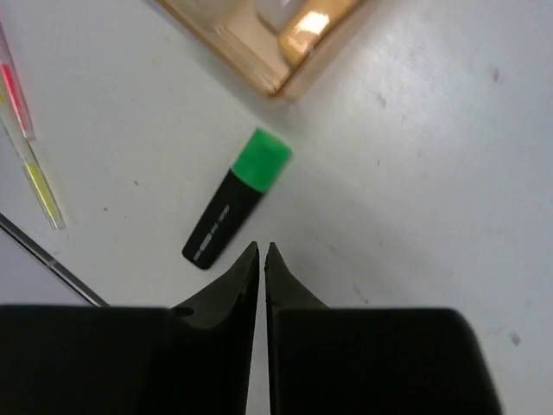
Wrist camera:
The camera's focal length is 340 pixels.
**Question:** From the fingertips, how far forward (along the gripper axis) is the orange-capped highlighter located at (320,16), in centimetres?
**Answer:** 12

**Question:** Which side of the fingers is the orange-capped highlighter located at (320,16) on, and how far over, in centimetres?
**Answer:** right 3

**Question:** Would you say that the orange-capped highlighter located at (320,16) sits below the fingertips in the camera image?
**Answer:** no

